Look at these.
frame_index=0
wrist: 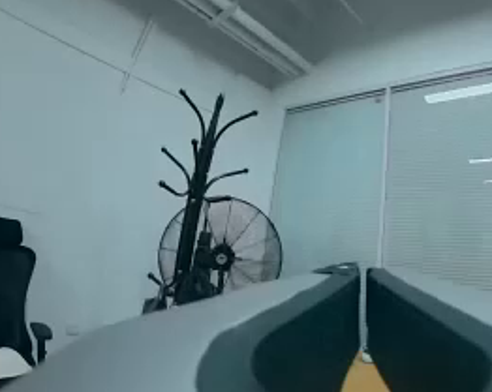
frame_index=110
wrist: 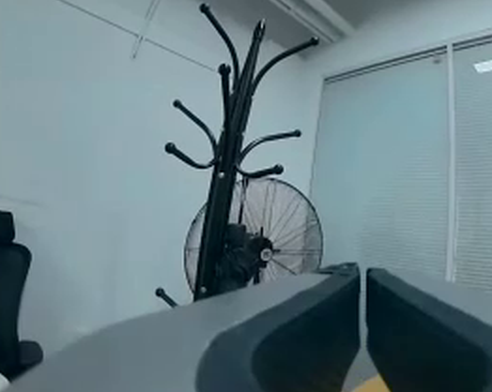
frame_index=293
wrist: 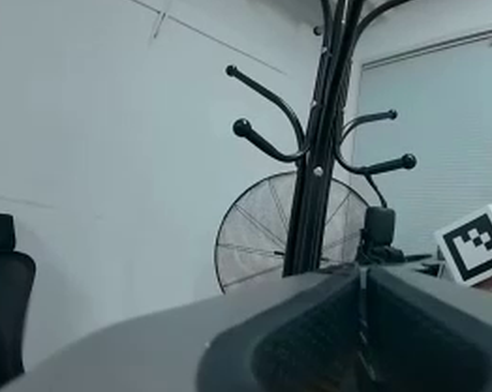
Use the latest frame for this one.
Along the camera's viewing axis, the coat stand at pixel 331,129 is 0.37 m out.
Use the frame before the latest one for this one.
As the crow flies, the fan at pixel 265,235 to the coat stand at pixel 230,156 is 0.98 m.
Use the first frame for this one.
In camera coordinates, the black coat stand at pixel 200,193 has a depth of 1.03 m.
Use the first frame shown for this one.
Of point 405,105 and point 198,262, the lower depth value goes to point 198,262.
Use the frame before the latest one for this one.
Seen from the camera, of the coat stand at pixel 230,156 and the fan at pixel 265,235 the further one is the fan.
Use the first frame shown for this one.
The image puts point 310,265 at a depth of 2.04 m.
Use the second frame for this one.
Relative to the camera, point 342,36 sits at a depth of 1.97 m.
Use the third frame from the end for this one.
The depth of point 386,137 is 1.69 m.
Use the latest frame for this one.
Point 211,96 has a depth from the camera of 1.59 m.
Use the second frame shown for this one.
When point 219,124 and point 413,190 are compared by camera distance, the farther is point 219,124.
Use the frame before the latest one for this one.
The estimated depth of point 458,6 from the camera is 1.14 m.
